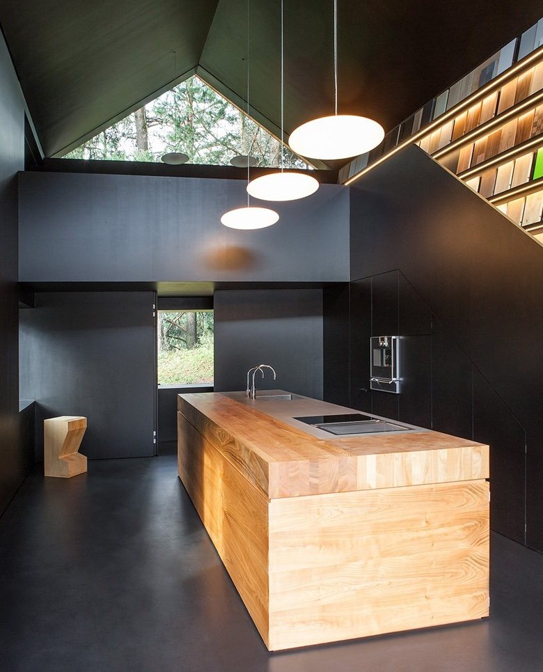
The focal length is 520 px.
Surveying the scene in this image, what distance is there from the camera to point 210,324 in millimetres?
7754

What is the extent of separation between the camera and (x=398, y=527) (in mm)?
2227

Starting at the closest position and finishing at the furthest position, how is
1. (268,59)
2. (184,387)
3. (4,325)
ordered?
(4,325) < (268,59) < (184,387)

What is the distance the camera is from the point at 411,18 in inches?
155

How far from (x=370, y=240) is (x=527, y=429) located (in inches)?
102

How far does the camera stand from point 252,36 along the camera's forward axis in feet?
17.8

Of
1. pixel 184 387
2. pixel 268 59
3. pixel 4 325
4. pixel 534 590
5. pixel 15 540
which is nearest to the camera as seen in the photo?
pixel 534 590

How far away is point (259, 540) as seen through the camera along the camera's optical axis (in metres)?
2.20

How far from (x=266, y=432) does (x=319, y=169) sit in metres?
4.38

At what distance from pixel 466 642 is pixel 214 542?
5.43 feet

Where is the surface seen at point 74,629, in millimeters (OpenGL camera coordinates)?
(-880, -1312, -2340)

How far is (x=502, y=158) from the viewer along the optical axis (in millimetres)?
3398

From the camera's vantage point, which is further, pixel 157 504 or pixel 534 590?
pixel 157 504

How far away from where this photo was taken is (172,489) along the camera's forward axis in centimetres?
475

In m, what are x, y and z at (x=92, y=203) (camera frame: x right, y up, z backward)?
(-1.79, 1.32, -5.23)

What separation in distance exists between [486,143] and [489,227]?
599mm

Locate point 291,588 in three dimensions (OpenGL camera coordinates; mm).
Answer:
(79, -1007, -2084)

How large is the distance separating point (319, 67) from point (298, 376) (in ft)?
11.1

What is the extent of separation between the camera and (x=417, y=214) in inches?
175

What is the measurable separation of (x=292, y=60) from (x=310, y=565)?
16.2ft

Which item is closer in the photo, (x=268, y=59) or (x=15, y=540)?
(x=15, y=540)

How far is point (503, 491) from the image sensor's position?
3.48 m

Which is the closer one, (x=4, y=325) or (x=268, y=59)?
(x=4, y=325)
